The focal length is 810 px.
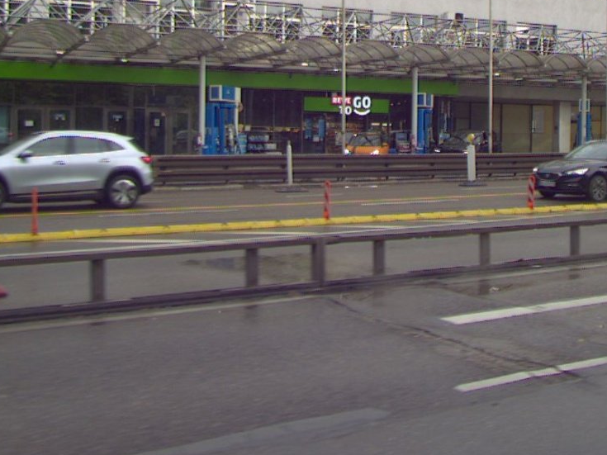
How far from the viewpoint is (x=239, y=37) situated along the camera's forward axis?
106 ft

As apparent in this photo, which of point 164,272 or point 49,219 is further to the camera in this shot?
point 49,219

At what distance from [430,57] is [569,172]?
14.1 m

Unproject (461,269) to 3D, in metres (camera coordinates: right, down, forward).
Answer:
(1.78, 0.45, 9.24)

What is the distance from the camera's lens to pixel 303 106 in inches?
1614

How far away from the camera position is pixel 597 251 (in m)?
10.4

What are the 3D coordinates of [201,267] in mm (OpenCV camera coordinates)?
(-1145, 415, 9319)

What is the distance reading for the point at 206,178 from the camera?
24.3 m

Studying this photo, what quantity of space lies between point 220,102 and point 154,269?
24117mm

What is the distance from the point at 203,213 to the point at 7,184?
3769mm

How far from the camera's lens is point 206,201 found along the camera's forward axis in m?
17.5

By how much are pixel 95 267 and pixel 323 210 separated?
25.8ft

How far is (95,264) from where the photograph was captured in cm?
733

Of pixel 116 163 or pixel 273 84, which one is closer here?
pixel 116 163

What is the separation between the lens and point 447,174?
93.6 feet

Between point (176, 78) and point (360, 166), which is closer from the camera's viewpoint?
point (360, 166)

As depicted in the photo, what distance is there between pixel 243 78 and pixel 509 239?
28877 mm

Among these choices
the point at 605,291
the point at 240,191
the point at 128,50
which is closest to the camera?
the point at 605,291

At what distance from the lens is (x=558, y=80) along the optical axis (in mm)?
47014

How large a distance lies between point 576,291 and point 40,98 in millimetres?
32287

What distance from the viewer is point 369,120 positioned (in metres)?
49.6

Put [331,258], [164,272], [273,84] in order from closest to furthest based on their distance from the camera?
[164,272] → [331,258] → [273,84]

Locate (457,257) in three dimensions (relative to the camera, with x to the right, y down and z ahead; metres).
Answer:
(1.91, 0.34, 10.14)
